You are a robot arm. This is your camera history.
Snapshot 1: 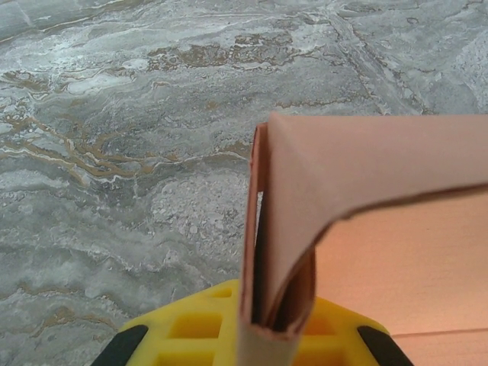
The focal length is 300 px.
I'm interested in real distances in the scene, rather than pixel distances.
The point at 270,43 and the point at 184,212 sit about 16.5 cm from each other.
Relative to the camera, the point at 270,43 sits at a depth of 24.3 cm.
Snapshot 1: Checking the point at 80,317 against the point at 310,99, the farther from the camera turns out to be the point at 310,99.
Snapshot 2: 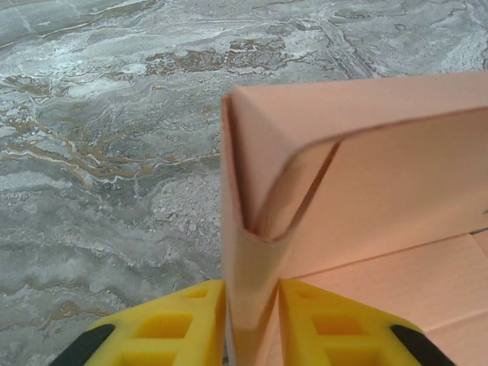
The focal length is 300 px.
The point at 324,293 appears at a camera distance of 7.9 cm.
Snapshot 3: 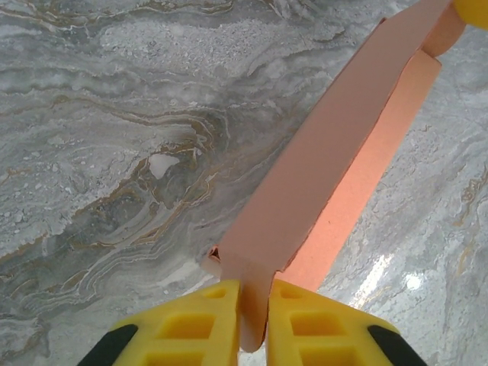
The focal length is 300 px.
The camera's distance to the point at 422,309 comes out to 22.1 cm.
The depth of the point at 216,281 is 20.3 cm.
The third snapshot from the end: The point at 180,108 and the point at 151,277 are 10.8 cm apart.
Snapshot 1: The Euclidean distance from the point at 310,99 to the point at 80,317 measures 18.4 cm.
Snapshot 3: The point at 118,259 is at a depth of 19.6 cm.
